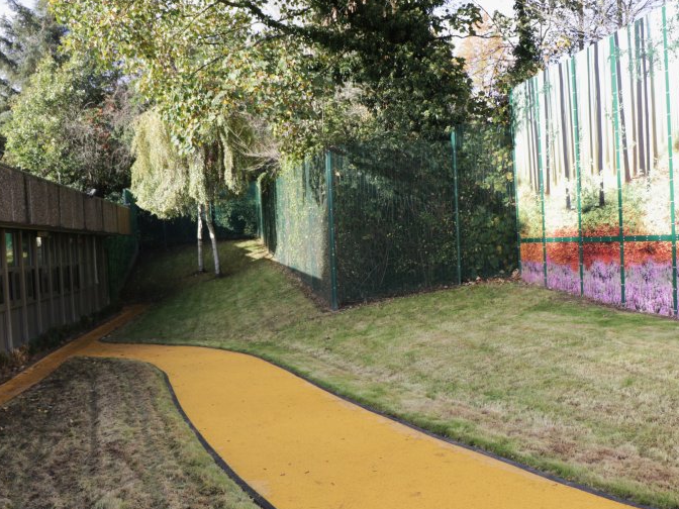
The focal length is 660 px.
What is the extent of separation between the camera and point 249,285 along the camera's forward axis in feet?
58.4

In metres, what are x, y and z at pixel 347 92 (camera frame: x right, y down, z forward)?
(0.24, -5.18, 21.01)

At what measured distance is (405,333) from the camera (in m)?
9.58

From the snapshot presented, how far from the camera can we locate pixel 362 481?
4.35m

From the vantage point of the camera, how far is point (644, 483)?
3.98 m

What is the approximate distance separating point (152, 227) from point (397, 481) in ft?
85.3

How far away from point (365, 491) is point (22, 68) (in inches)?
1661

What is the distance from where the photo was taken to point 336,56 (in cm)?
1385

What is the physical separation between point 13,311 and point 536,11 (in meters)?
14.3

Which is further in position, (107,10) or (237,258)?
(237,258)

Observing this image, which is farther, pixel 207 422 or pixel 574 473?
pixel 207 422

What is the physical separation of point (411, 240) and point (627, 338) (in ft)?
18.7

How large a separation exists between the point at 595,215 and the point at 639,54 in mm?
2335

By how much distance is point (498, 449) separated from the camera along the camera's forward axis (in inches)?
188

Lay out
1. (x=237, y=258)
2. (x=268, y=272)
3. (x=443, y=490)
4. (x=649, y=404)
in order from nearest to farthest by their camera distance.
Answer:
1. (x=443, y=490)
2. (x=649, y=404)
3. (x=268, y=272)
4. (x=237, y=258)

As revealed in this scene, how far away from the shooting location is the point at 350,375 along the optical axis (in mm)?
7941

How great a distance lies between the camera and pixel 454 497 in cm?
399

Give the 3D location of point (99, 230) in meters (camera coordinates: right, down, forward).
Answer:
(-6.02, -0.60, 16.53)

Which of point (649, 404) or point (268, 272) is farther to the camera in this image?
point (268, 272)

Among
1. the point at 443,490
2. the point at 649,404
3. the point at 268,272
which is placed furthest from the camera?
the point at 268,272

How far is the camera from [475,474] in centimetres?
434

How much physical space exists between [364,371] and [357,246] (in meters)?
4.60

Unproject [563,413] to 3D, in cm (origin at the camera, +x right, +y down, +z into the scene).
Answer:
(184, 131, 538)
